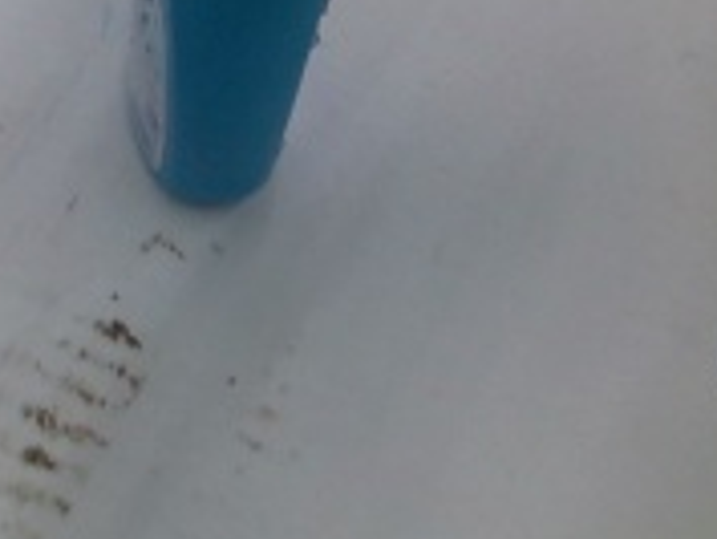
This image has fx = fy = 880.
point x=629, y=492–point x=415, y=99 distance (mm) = 153
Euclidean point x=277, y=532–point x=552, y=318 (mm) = 120
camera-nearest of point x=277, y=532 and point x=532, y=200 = point x=277, y=532
